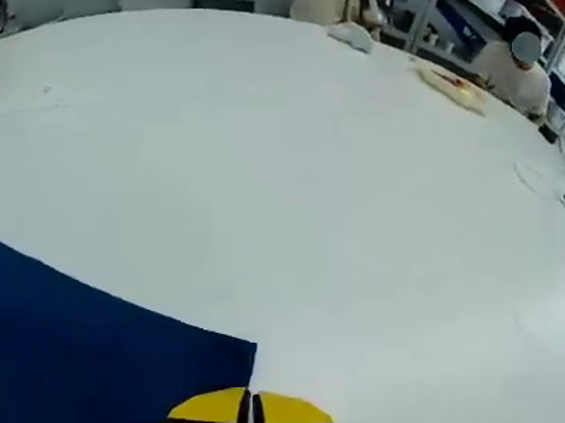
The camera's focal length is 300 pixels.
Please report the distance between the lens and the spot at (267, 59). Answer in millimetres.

417 millimetres

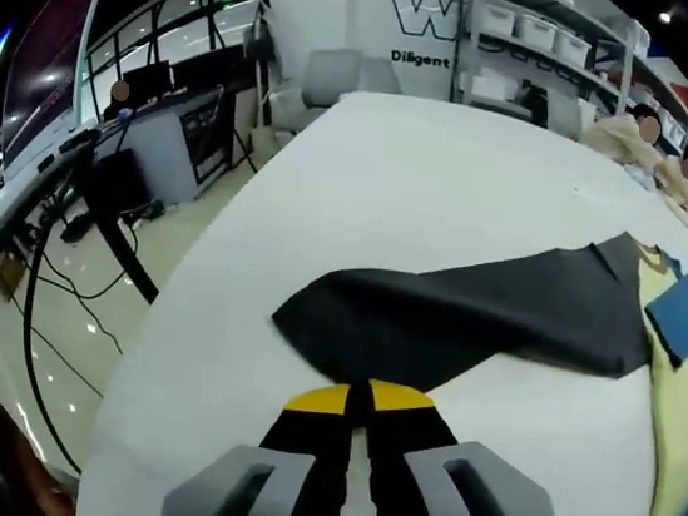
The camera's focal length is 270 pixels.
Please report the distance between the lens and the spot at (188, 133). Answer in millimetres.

1374 millimetres

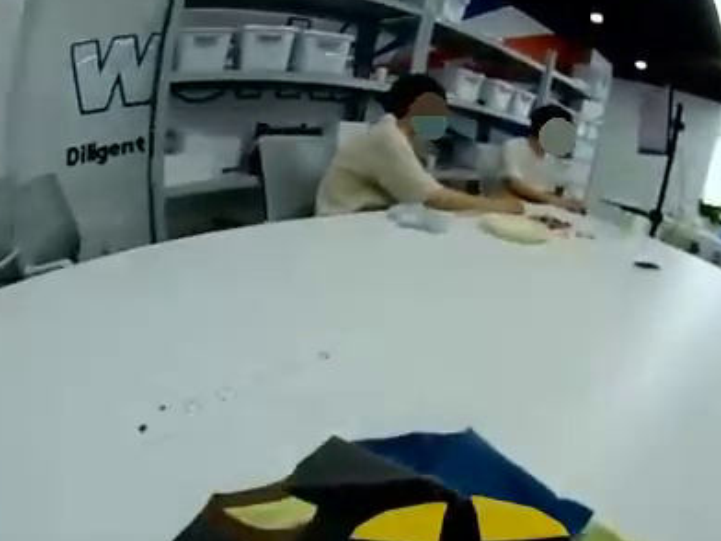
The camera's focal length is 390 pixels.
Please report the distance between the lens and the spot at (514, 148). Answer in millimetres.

1917 millimetres

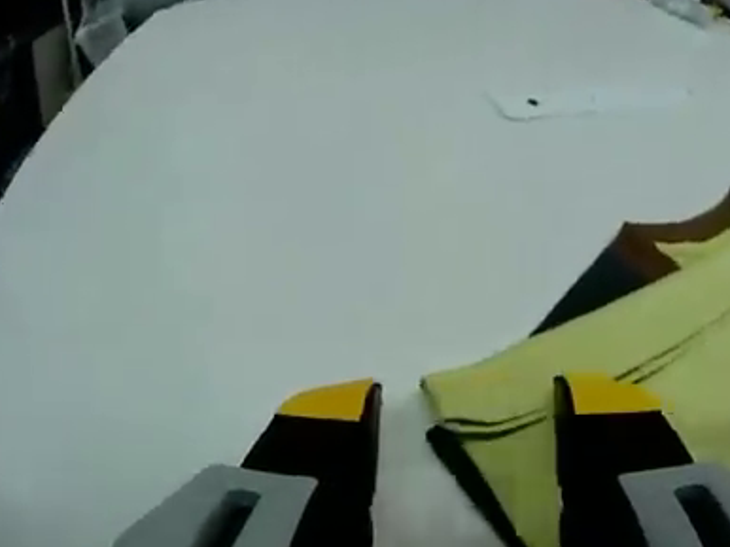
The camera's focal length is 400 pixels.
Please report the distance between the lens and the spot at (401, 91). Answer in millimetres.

297 millimetres

